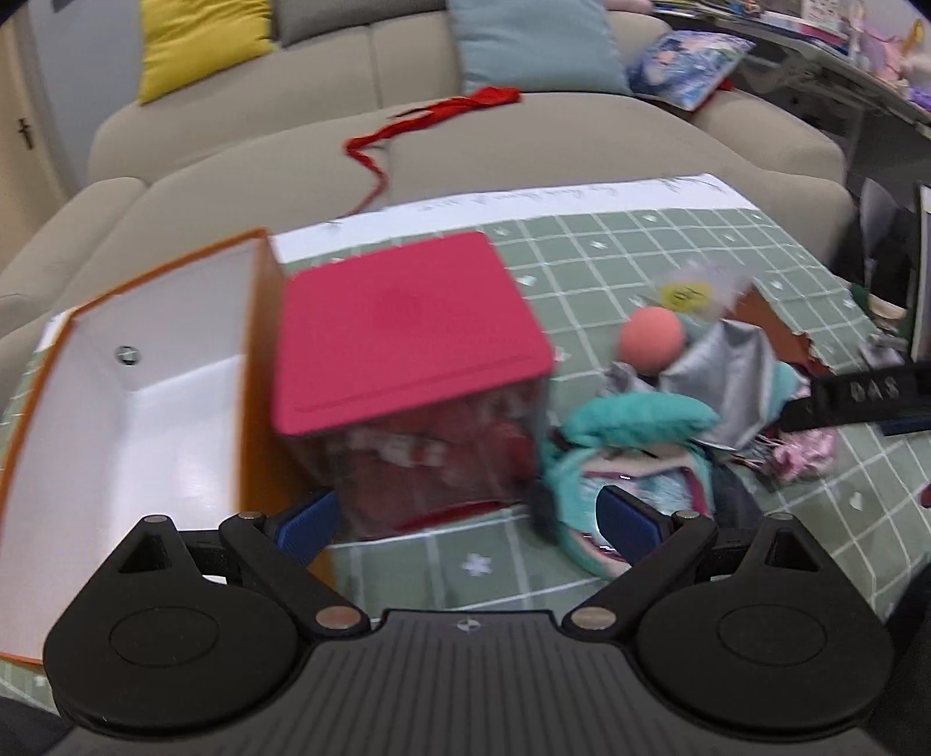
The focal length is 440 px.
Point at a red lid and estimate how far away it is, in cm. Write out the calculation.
Pixel: (395, 329)
Edge pixels: (277, 359), (522, 298)
Apparent size = √((522 − 277)² + (359 − 298)²) = 252 px
True size ≈ 11.5 cm
Depth = focal length × true size ÷ apparent size = 440 × 11.5 ÷ 252 = 20.1 cm
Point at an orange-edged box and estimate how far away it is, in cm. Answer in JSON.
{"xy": [137, 413], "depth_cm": 32.2}
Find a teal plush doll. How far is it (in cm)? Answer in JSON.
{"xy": [632, 442], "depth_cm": 21.5}
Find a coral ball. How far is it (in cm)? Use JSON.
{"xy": [651, 342], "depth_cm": 27.9}
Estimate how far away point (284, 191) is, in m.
0.611
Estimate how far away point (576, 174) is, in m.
0.561
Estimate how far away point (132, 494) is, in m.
0.269
